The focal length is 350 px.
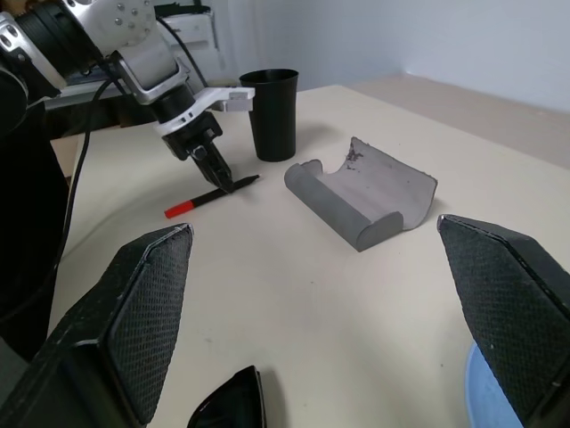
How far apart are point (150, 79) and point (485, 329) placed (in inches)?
13.73

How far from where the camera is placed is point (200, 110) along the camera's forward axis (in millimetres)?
374

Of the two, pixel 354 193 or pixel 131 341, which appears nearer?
pixel 131 341

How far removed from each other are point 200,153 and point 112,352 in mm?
347

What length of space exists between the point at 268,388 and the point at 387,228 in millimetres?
187

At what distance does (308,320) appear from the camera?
27.2cm

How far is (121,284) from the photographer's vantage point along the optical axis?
0.065m

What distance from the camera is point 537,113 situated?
609mm

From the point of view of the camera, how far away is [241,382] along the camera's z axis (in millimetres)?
214

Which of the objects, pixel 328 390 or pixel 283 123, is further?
pixel 283 123

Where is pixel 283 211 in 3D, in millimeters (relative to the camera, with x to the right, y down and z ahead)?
(3, -2, 405)

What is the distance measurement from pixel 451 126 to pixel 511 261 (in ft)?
1.953

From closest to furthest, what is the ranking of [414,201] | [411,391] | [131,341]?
[131,341]
[411,391]
[414,201]

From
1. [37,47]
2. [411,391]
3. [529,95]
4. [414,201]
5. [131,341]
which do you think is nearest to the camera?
[131,341]

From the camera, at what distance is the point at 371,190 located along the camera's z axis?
16.62 inches

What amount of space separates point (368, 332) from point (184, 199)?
0.287 m

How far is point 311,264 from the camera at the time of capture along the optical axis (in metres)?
0.327

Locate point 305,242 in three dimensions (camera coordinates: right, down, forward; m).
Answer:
(0.025, 0.029, 0.355)

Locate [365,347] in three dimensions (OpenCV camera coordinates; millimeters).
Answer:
(60, 95, 247)

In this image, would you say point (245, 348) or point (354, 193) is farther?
point (354, 193)

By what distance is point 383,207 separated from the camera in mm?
392

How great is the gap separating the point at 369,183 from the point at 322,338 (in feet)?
0.760

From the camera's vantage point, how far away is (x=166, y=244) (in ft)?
0.270
